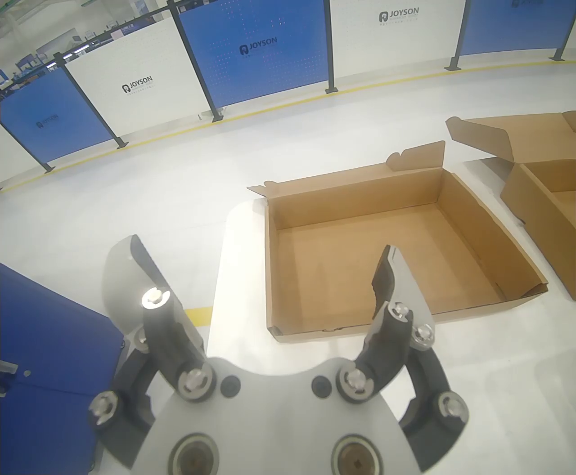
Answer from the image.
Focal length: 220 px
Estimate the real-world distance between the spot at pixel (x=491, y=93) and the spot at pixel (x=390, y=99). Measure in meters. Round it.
0.9 meters

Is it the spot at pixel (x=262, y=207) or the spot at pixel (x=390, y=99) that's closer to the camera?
the spot at pixel (x=262, y=207)

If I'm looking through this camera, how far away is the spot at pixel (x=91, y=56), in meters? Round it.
2.1 meters

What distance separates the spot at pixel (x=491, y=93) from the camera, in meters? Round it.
1.9 meters

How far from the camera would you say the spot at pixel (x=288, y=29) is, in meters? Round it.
2.1 meters

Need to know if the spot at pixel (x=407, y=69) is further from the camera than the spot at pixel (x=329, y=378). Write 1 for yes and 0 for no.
1

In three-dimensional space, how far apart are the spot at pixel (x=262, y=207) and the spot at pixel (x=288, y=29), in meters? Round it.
2.6 meters

